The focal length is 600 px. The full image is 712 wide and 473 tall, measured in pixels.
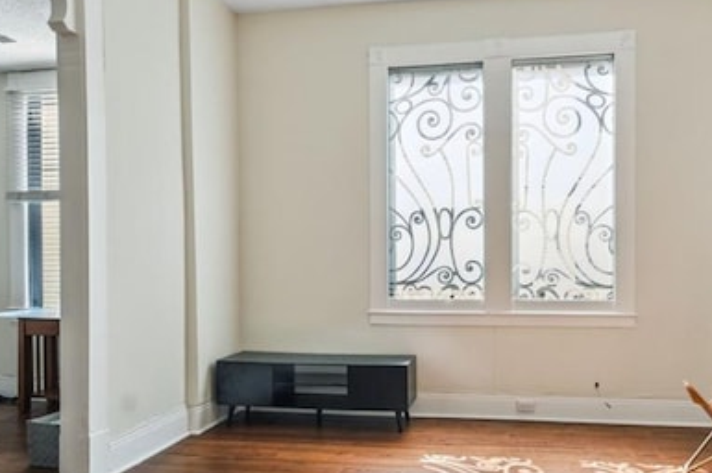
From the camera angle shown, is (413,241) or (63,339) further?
(413,241)

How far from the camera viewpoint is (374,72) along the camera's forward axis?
4.54 m

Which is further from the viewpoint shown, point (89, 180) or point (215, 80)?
point (215, 80)

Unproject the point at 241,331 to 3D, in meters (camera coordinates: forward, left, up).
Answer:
(4.67, 0.86, -0.74)

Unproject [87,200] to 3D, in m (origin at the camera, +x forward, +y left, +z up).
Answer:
(3.13, 1.30, 0.16)

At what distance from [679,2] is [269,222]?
327 centimetres

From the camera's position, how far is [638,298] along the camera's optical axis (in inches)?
155

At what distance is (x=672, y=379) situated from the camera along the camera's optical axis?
384cm

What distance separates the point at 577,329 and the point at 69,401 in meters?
3.11

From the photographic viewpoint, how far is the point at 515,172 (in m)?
4.22

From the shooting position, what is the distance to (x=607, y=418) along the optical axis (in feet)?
12.9

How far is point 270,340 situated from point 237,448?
1.11 metres

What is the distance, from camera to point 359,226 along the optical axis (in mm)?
4499

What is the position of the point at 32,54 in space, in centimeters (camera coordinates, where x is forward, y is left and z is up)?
(541, 263, 147)

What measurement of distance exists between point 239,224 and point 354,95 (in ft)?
4.28

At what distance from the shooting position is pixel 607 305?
400 centimetres

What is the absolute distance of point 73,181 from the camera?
3.16m

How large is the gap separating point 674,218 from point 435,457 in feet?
7.45

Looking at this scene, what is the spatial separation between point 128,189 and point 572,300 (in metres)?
2.90

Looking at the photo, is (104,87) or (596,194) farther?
(596,194)

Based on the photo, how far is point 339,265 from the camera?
453 centimetres
